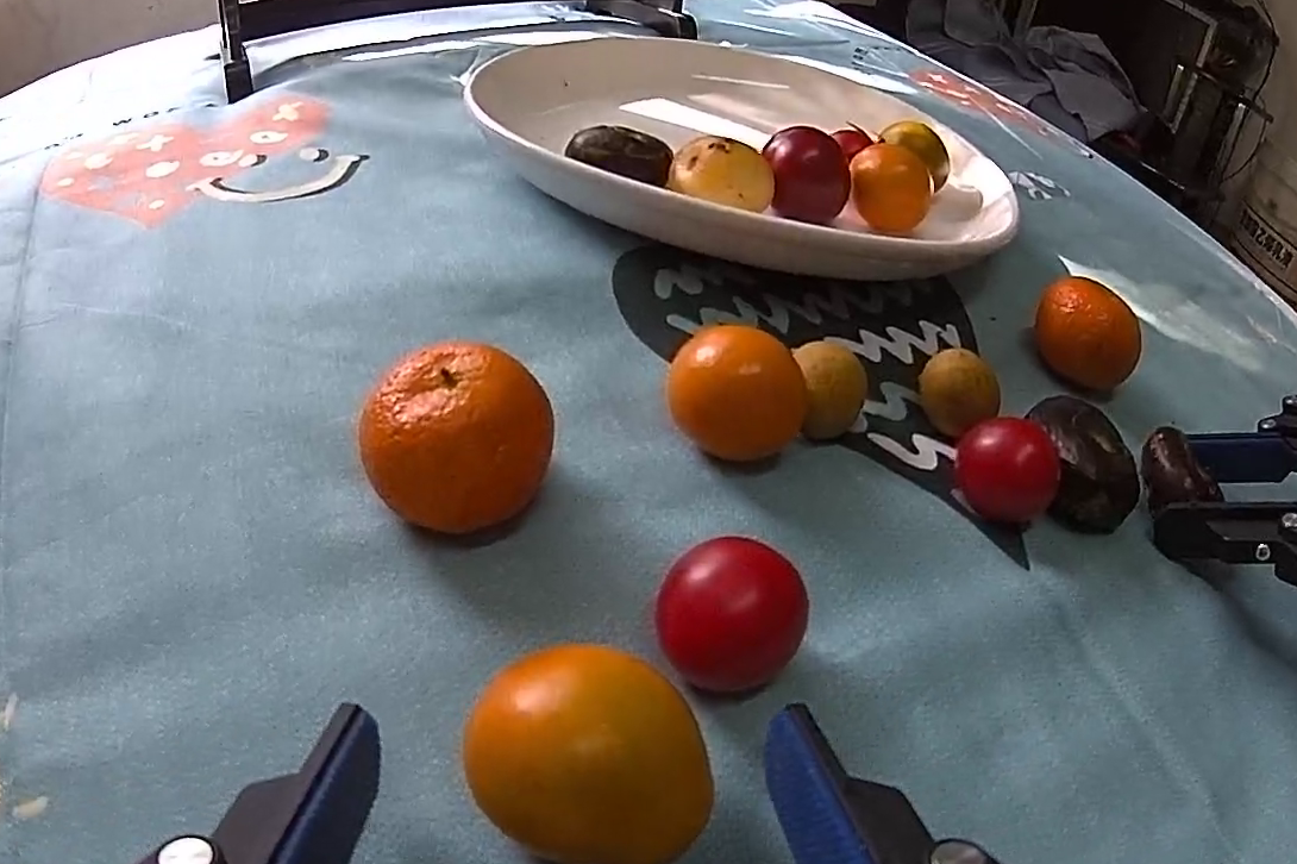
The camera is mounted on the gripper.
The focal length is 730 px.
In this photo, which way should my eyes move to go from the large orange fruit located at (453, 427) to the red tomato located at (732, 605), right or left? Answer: right
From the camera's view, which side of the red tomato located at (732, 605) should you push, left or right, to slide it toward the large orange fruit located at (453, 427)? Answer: right
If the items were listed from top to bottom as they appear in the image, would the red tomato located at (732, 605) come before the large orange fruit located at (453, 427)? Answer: no
